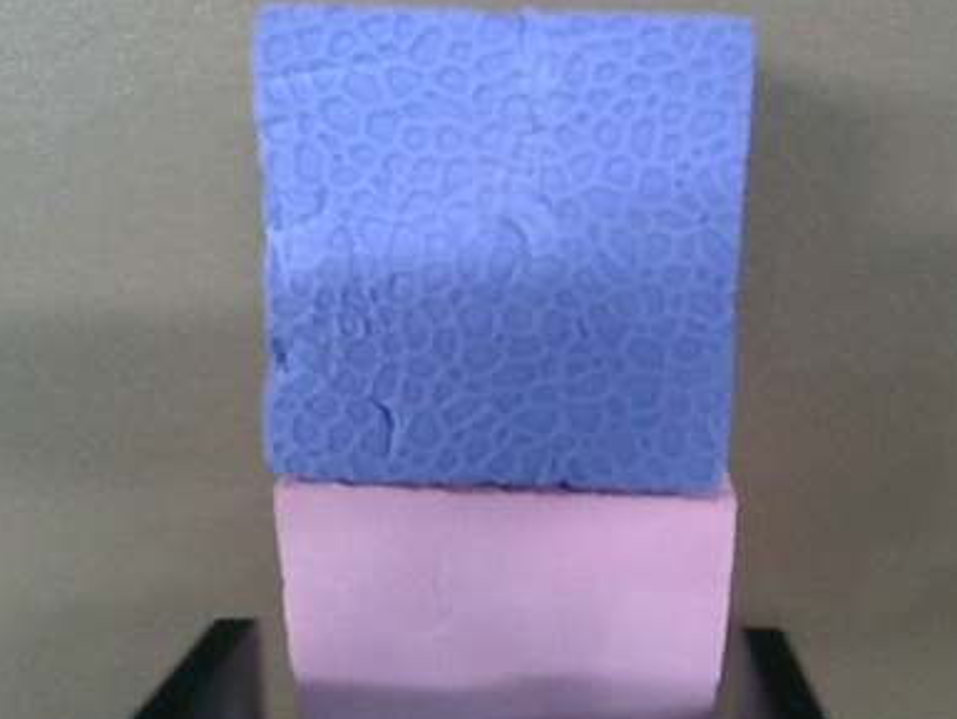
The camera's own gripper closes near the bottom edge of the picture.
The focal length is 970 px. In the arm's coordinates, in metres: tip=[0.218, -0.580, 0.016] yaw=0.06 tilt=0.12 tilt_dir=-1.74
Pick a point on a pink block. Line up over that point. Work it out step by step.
Pink block: at (503, 685)
Going straight down, the gripper lands at: (499, 688)
Gap right in the picture ≈ 0.004 m
Gap up in the picture ≈ 0.021 m
Picture right, in the arm's axes = (cos(yaw), sin(yaw)) = (cos(0.06), sin(0.06)) = (0.998, 0.060)
Picture up, in the arm's axes = (-sin(yaw), cos(yaw)) = (-0.060, 0.998)
Move = gap right * picture right + gap up * picture up = 0.004 * (0.998, 0.060) + 0.021 * (-0.060, 0.998) = (0.003, 0.021) m
New position = tip + move = (0.218, -0.580) + (0.003, 0.021) = (0.221, -0.559) m
Distance to move = sqrt(0.003^2 + 0.021^2) = 0.021 m
Lined up to begin with (within 0.02 m)? 0.021 >= 0.02, so no
